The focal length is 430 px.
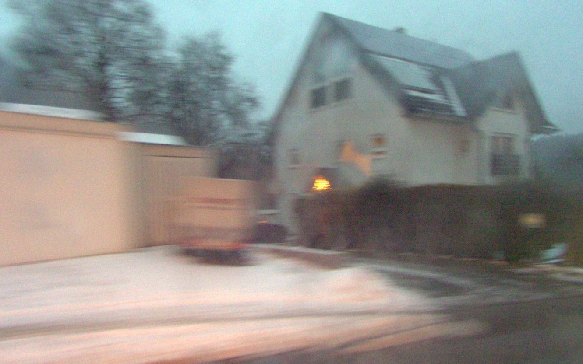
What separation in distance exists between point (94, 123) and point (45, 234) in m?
2.08

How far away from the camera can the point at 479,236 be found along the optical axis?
11.0 metres

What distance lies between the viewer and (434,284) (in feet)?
25.9

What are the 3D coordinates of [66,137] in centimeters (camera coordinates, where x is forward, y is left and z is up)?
(743, 395, 75)

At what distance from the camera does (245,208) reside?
7.98 metres

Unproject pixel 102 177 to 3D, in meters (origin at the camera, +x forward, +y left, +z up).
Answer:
(7.92, 3.54, 0.08)

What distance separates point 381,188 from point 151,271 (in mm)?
7941

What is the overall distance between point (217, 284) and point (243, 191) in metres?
1.90

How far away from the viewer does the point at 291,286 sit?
6606mm

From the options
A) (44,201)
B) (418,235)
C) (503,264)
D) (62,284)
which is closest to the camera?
(62,284)

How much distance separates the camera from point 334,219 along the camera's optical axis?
14289 mm

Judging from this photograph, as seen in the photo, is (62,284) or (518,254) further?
(518,254)

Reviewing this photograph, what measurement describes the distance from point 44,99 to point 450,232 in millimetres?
9775

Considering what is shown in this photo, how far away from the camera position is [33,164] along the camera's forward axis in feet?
22.9

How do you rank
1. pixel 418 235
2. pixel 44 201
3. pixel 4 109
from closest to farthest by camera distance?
1. pixel 4 109
2. pixel 44 201
3. pixel 418 235

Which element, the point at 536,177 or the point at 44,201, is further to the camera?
the point at 536,177

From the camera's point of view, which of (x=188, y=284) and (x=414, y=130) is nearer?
(x=188, y=284)

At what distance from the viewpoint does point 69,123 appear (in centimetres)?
742

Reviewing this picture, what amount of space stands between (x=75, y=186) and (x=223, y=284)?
10.8ft

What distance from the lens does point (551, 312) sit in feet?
33.7

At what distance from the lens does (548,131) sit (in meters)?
24.6

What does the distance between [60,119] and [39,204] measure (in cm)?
144

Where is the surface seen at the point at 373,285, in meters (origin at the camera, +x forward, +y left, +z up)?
(6.60, -1.26, -1.54)
